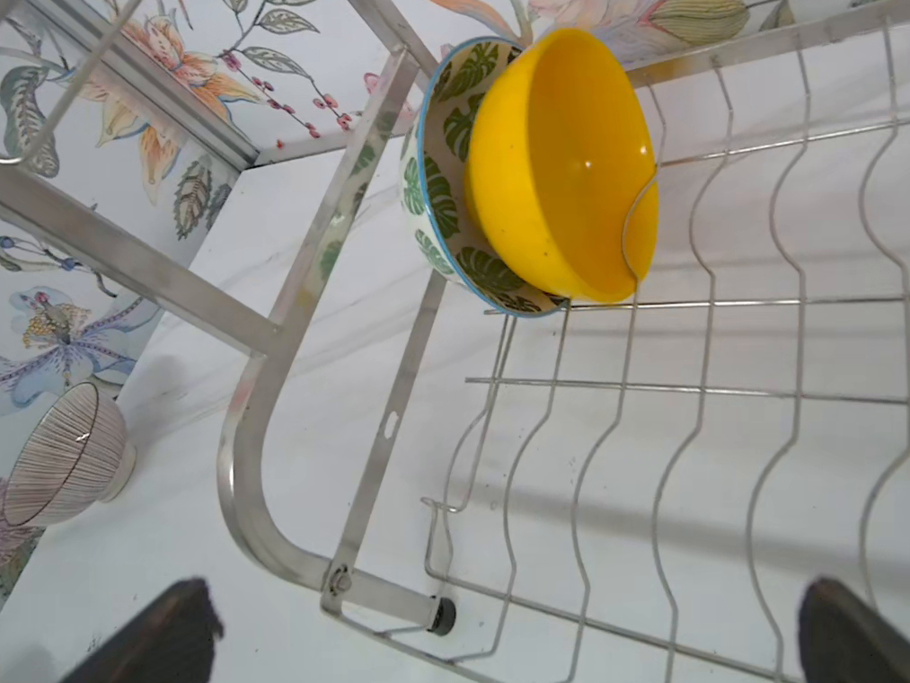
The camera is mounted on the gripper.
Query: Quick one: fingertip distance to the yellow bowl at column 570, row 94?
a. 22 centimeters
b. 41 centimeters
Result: a. 22 centimeters
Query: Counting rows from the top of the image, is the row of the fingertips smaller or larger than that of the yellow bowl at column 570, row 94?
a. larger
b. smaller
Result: a. larger
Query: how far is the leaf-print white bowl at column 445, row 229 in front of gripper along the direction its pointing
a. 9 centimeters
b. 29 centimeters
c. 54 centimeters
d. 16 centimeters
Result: d. 16 centimeters
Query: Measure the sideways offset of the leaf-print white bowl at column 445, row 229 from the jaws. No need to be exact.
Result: Left 2 centimeters.
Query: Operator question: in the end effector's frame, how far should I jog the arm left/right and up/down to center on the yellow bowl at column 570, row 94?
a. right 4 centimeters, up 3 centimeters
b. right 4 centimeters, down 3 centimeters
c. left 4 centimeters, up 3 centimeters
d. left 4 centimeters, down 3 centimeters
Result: a. right 4 centimeters, up 3 centimeters
